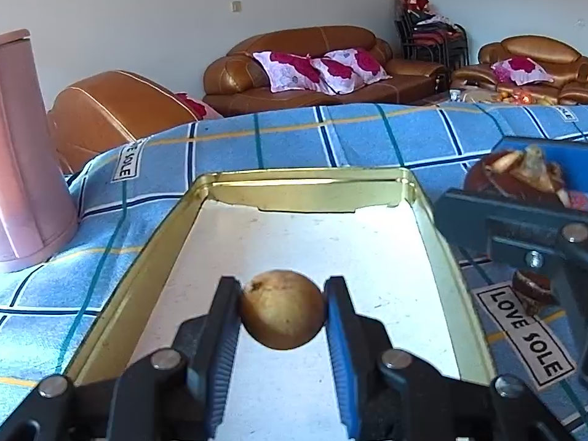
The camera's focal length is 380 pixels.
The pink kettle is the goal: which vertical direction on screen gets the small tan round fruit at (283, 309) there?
Up.
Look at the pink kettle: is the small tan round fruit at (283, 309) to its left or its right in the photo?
Right.
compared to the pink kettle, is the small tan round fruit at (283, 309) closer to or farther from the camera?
Closer.
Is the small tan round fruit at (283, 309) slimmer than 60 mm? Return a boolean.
True
